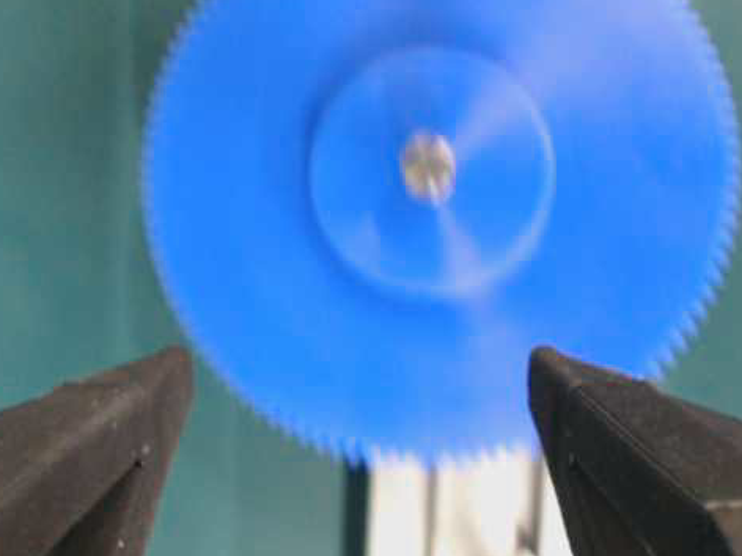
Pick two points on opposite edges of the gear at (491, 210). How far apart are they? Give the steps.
Actual span ≈ 15.2 cm
Edge pixels: (146, 210), (736, 210)
Span in pixels = 736 - 146 = 590 px
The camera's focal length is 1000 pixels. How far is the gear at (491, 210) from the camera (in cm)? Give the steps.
Distance from the camera = focal length * actual span / span in pixels = 1000 * 15.2 / 590 = 25.8 cm
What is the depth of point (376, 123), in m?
0.25
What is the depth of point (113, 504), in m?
0.14
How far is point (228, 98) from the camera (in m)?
0.26
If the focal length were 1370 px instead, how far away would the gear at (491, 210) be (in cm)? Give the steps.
Distance from the camera = focal length * actual span / span in pixels = 1370 * 15.2 / 590 = 35.3 cm
